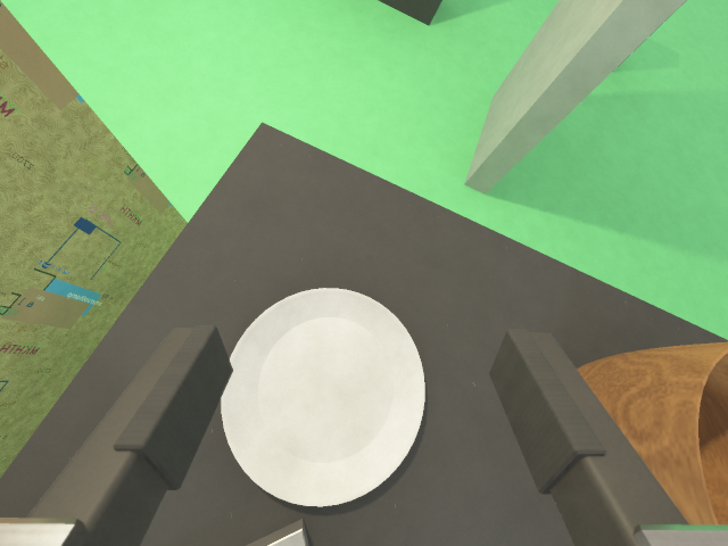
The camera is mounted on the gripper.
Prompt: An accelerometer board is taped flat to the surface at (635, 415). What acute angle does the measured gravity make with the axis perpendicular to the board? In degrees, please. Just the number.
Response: 88

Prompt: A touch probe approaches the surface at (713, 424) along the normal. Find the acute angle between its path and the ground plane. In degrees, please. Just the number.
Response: 10

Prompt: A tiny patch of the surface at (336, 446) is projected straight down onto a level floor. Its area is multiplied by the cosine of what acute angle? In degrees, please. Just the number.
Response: 0

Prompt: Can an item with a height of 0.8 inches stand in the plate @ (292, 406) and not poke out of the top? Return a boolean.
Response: False

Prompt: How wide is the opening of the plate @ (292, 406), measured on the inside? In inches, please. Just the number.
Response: 6.6

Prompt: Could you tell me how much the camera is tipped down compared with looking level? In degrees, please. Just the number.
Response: 69

